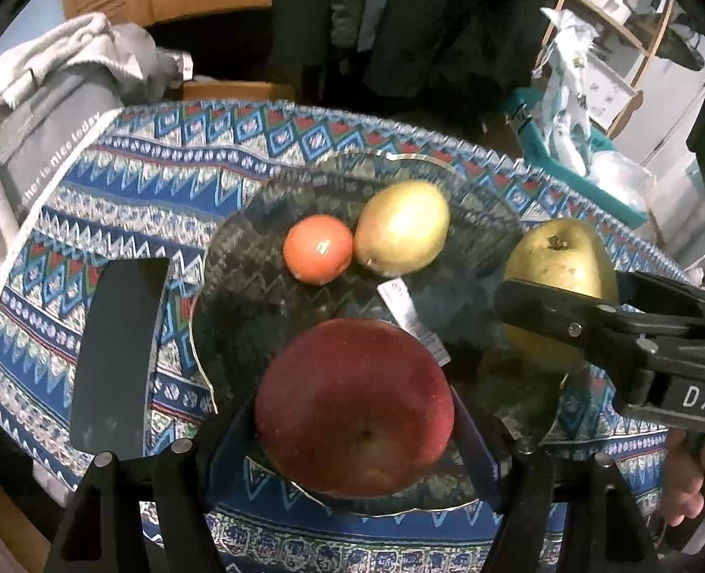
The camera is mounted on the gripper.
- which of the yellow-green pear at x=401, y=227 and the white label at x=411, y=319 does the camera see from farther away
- It would be the white label.
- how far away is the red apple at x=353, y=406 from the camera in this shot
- Depth: 80 mm.
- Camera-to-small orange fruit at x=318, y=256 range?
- Approximately 184 mm.
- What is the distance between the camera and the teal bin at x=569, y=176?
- Roughly 376 mm.
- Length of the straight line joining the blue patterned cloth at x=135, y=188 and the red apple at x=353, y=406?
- Roughly 285 mm.
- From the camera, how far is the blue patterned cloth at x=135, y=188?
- 221 mm from the camera.
